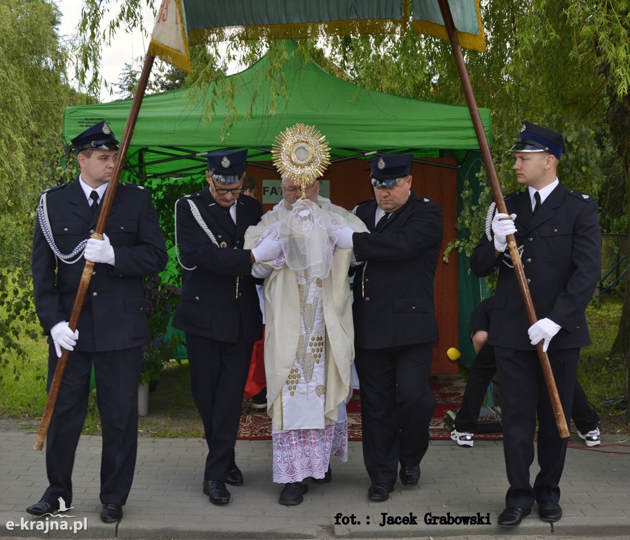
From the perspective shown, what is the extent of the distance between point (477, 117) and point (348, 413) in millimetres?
3530

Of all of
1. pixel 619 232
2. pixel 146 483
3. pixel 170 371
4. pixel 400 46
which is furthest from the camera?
pixel 619 232

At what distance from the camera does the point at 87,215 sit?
438 centimetres

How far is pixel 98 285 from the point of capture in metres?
4.34

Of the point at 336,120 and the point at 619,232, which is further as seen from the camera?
the point at 619,232

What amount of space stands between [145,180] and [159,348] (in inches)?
66.0

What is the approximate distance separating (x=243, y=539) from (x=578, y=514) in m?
1.86

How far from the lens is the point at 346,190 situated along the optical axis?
8.66m

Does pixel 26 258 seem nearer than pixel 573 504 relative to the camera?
No

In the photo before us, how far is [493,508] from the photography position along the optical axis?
15.4ft

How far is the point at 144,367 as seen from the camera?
6969 millimetres

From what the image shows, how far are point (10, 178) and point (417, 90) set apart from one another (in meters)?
4.49

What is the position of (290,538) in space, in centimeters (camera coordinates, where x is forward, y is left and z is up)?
(434, 13, -142)

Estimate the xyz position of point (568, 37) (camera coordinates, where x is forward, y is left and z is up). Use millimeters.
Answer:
(7270, -2243, 2056)

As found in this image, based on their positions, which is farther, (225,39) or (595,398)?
(595,398)

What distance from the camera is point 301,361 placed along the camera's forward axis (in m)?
4.72

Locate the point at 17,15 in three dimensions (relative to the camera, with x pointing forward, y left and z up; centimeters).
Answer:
(1217, 440, 377)

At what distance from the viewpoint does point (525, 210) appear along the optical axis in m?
4.47

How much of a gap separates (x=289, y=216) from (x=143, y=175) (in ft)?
10.9

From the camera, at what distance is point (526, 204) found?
448cm

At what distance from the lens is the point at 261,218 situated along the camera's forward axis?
505 centimetres

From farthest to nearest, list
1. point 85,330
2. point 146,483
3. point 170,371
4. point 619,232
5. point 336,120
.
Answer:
point 619,232, point 170,371, point 336,120, point 146,483, point 85,330

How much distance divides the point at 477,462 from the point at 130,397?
2529 mm
